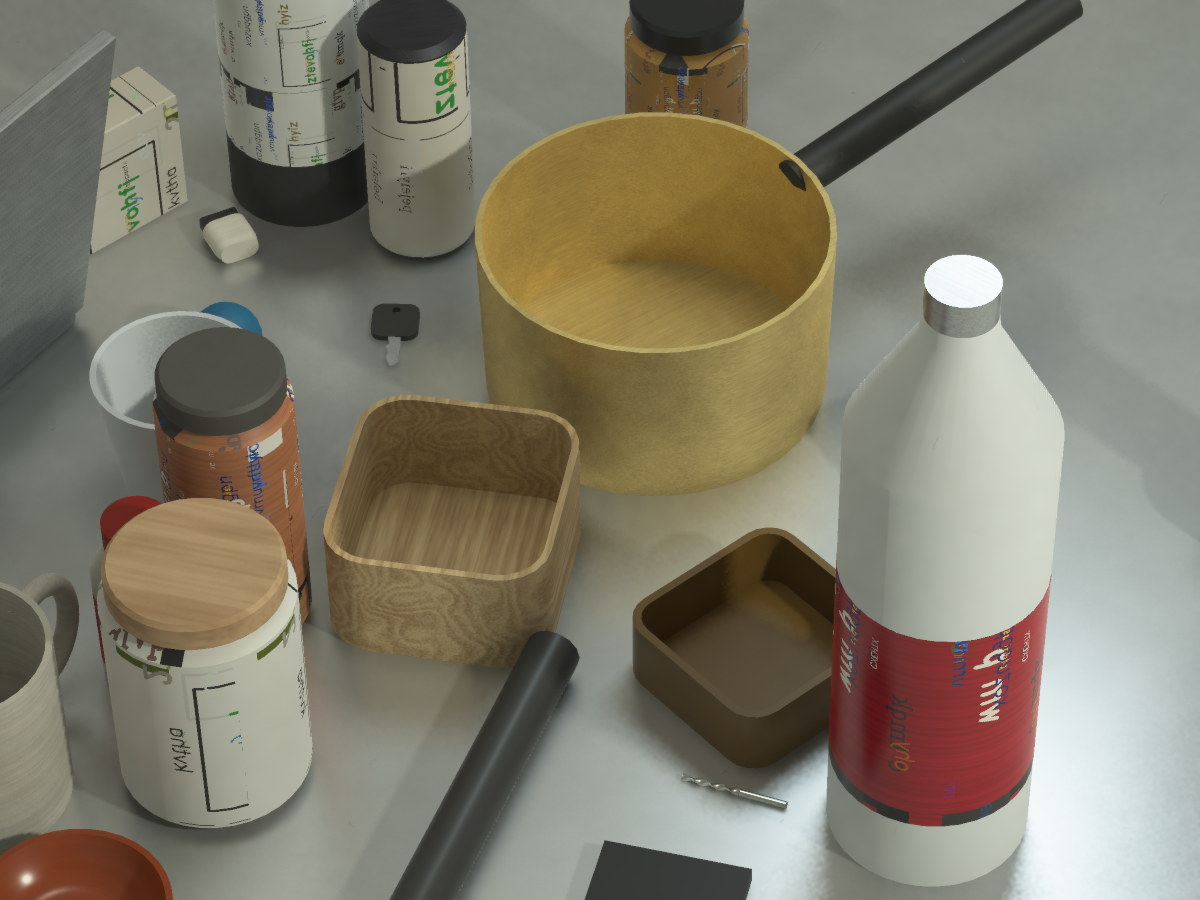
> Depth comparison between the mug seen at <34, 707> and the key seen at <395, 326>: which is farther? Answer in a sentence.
Between the mug seen at <34, 707> and the key seen at <395, 326>, the greater distance from the camera belongs to the key.
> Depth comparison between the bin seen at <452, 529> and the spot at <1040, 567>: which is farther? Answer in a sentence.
Between the bin seen at <452, 529> and the spot at <1040, 567>, the greater distance from the camera belongs to the bin seen at <452, 529>.
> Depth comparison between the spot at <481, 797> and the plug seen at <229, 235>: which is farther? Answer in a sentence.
Between the spot at <481, 797> and the plug seen at <229, 235>, the greater distance from the camera belongs to the plug seen at <229, 235>.
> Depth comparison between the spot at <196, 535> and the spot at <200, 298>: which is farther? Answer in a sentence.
Between the spot at <196, 535> and the spot at <200, 298>, the greater distance from the camera belongs to the spot at <200, 298>.
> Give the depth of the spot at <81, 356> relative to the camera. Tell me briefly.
The depth of the spot at <81, 356> is 1.98 metres.
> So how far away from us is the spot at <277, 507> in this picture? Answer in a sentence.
The spot at <277, 507> lies at roughly 1.78 metres from the camera.
